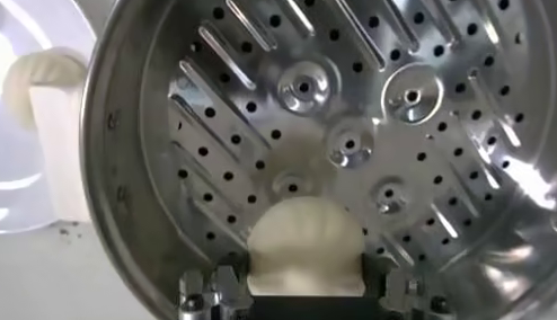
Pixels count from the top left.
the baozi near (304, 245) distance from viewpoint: 217 millimetres.
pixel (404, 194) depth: 272 millimetres.
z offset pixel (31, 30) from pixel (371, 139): 92 millimetres.
